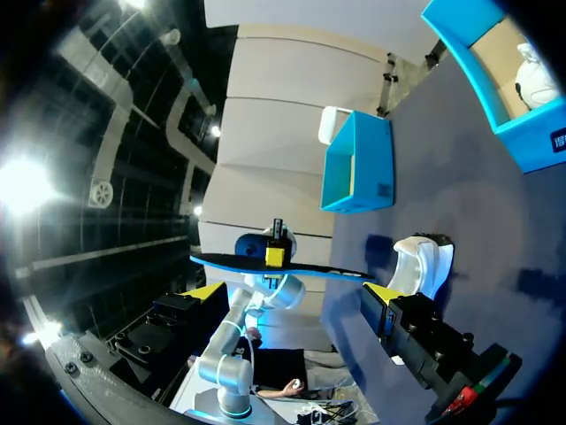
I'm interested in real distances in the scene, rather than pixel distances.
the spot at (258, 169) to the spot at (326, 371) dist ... 6.6 feet
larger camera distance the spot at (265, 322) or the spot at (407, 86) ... the spot at (265, 322)
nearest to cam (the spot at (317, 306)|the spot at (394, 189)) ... the spot at (394, 189)
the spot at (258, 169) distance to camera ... 6.6 feet
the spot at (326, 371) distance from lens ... 3.1 feet
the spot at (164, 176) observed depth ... 13.3 feet
